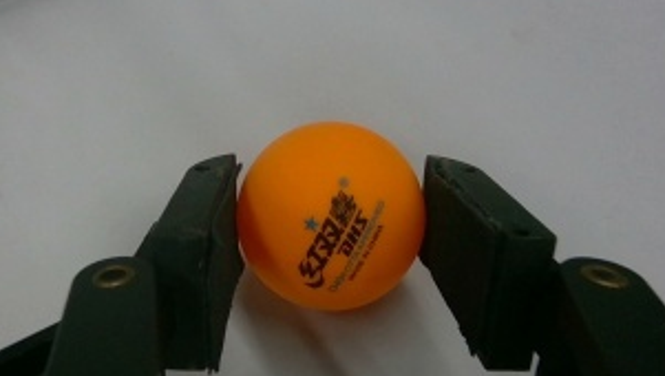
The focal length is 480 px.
<question>Which of the surface at (462,354) and the surface at (407,58) is the camera farther from?</question>
<answer>the surface at (407,58)</answer>
<question>Ranking the surface at (36,122) and the surface at (407,63) by distance from the camera, which comes out farther?</question>
<answer>the surface at (407,63)</answer>
<question>distance the surface at (407,63) and the surface at (473,335)
Answer in mm.</question>
<answer>93 mm</answer>
<question>For my depth test, please say which of the surface at (615,58) and the surface at (473,335) is the farther object.</question>
<answer>the surface at (615,58)</answer>
<question>In this picture, how far from the camera is the surface at (356,259)? Answer in mm.</question>
<answer>82 mm</answer>
